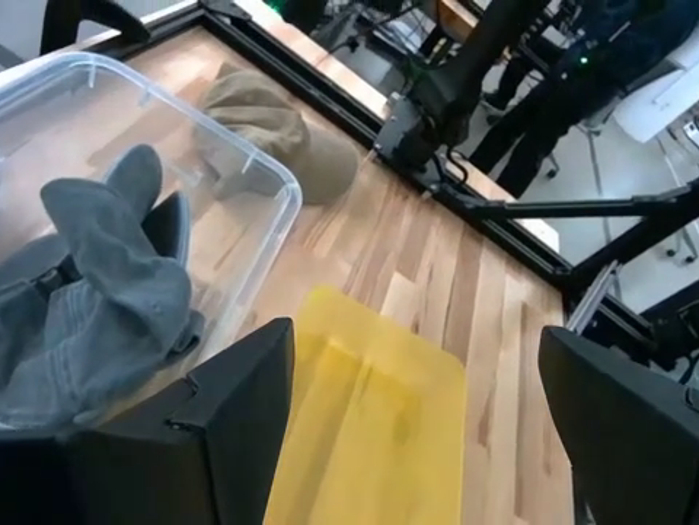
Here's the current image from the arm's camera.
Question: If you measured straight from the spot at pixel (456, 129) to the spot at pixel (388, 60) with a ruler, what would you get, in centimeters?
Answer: 220.0 centimeters

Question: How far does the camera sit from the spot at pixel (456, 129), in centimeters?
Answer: 68.9 centimeters

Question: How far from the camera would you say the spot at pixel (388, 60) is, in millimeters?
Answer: 2673 millimeters

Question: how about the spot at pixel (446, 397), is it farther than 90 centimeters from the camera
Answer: no

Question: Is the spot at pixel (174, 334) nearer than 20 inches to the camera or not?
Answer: yes

